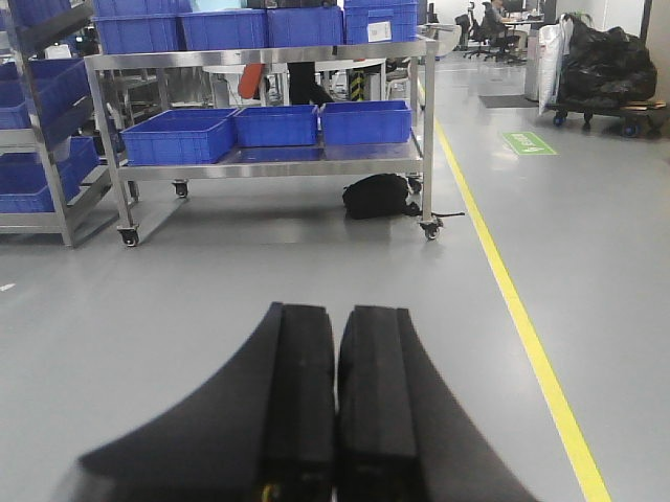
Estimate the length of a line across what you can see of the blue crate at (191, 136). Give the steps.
Real span ~ 51.1 cm
Opposite edges: (124, 138), (235, 135)
Apparent span = sqrt((235 - 124)**2 + (138 - 135)**2) = 111 px
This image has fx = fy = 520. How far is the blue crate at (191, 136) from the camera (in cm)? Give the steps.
Depth = focal length * real span / apparent span = 520 * 51.1 / 111 = 239.4 cm
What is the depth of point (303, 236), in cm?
244.0
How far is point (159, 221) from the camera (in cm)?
269.6
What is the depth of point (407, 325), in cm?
10.8
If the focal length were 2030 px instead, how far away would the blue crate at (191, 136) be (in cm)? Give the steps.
Depth = focal length * real span / apparent span = 2030 * 51.1 / 111 = 934.5 cm
